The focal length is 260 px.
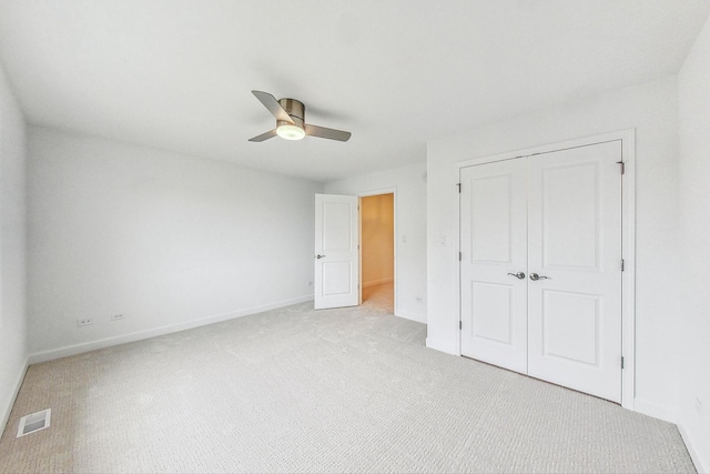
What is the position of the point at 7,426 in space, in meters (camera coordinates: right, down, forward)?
(-2.36, 1.29, 1.76)

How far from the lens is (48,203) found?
2717mm

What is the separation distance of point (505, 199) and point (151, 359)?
13.0 ft

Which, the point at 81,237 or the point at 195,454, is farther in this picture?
the point at 81,237

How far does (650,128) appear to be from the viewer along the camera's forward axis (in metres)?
1.84

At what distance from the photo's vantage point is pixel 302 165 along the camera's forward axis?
4.15 meters

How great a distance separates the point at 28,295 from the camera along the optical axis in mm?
2594

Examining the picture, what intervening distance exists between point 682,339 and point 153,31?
3712mm

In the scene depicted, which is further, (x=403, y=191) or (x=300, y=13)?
(x=403, y=191)

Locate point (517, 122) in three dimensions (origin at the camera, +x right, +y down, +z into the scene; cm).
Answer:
(151, -106, 241)

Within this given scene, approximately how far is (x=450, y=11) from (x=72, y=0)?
6.00 feet

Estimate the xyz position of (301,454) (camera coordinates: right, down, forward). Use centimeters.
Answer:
(-32, 128, 153)

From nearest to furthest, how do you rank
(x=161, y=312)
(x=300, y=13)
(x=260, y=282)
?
(x=300, y=13) < (x=161, y=312) < (x=260, y=282)

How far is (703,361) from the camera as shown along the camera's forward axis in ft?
4.65

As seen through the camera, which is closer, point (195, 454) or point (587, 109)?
point (195, 454)

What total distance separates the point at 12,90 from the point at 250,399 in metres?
3.01

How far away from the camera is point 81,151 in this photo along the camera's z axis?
9.50ft

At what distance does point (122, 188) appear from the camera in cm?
315

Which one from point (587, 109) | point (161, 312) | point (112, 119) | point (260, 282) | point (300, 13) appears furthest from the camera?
point (260, 282)

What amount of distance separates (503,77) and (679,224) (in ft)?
5.03

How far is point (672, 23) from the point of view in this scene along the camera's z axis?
1.37m

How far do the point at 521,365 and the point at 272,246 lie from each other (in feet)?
12.7

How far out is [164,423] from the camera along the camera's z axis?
1.79m
